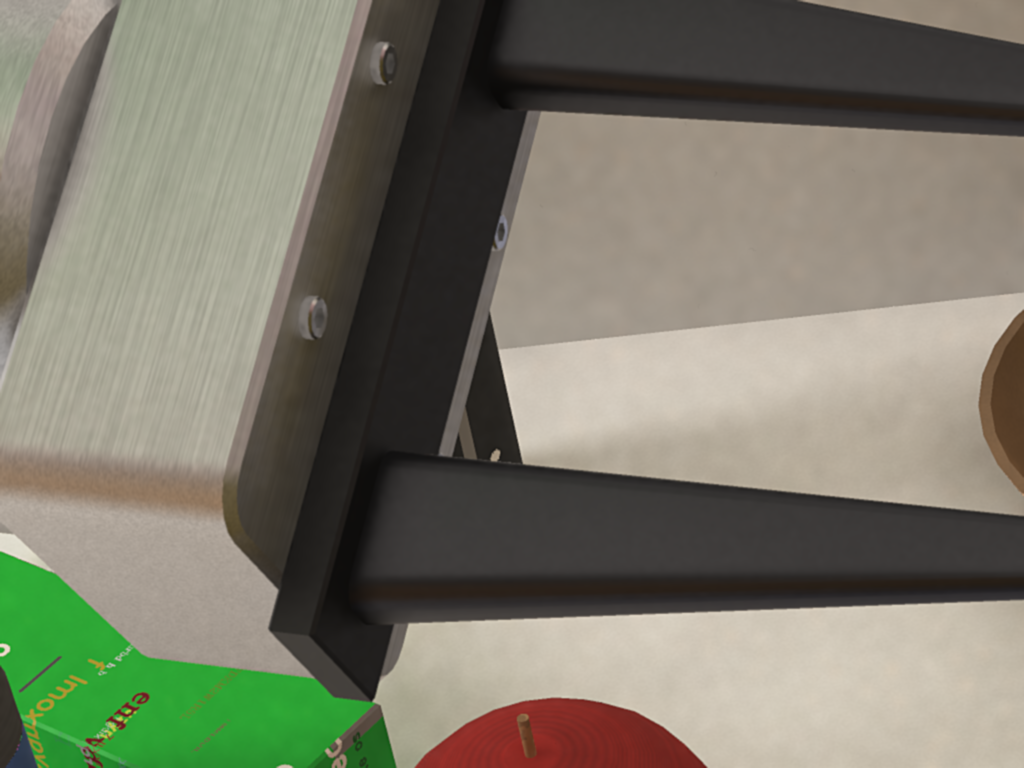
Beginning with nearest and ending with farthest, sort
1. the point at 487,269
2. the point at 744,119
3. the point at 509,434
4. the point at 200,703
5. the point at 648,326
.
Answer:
the point at 744,119
the point at 487,269
the point at 200,703
the point at 509,434
the point at 648,326

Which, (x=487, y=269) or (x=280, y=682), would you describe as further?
(x=280, y=682)

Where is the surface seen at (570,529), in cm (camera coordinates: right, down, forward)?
(0.7, 1.7, 42.1)

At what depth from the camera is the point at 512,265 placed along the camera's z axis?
39.53 inches

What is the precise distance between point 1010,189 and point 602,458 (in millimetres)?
131

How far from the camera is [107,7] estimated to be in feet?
1.454

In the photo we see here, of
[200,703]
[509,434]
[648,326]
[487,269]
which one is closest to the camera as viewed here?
[487,269]

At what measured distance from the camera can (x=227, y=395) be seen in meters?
0.414

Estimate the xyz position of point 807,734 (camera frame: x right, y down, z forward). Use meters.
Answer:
(0.070, 0.083, 0.869)

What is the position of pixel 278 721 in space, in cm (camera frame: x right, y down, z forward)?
(-5.4, 7.8, 84.9)

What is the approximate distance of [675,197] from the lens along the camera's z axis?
0.988 metres

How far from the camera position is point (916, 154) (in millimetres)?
975

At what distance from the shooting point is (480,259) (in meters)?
0.456

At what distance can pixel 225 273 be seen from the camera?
42.1cm

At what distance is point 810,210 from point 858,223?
0.54 inches

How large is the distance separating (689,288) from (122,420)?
59.6cm

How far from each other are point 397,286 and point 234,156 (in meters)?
0.025

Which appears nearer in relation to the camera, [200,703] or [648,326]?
[200,703]

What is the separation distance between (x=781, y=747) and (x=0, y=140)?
0.469 meters

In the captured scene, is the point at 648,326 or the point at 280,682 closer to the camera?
the point at 280,682

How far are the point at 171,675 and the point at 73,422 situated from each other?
457 millimetres

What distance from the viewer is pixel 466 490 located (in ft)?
1.402

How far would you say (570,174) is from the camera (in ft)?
3.233
